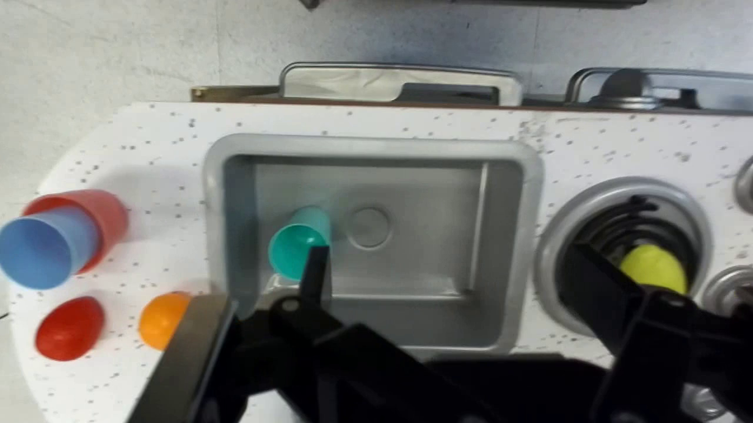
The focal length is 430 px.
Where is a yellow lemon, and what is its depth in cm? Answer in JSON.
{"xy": [653, 269], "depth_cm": 29.7}
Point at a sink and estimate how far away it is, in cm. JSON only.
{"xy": [377, 146], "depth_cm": 32.0}
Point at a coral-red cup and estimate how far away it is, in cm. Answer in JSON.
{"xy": [108, 220], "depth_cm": 30.7}
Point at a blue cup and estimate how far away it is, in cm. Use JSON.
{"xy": [47, 246], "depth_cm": 28.0}
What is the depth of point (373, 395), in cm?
8.0
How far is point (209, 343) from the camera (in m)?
0.097
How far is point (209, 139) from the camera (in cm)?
31.8
